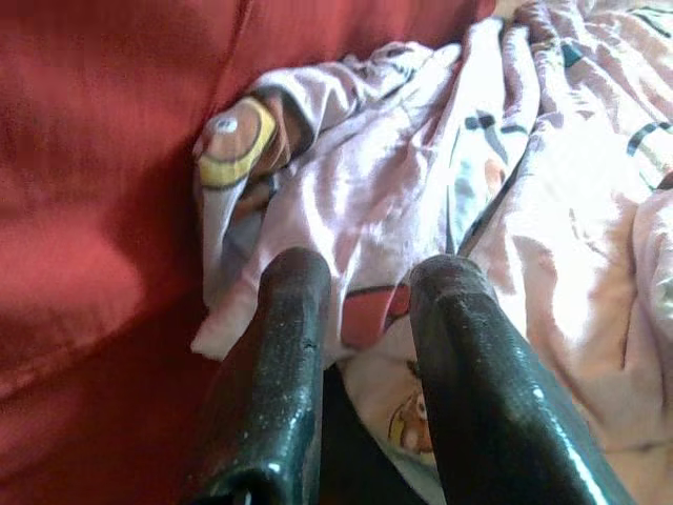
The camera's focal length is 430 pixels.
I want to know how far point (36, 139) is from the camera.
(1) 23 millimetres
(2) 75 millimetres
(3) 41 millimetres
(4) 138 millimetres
4
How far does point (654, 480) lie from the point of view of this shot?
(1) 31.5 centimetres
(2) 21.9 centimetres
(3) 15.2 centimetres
2
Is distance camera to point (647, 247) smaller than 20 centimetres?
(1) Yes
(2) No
2
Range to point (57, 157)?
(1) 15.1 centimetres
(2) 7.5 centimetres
1
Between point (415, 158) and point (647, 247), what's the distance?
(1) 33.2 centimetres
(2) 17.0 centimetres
2
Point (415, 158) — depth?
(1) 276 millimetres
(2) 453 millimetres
1
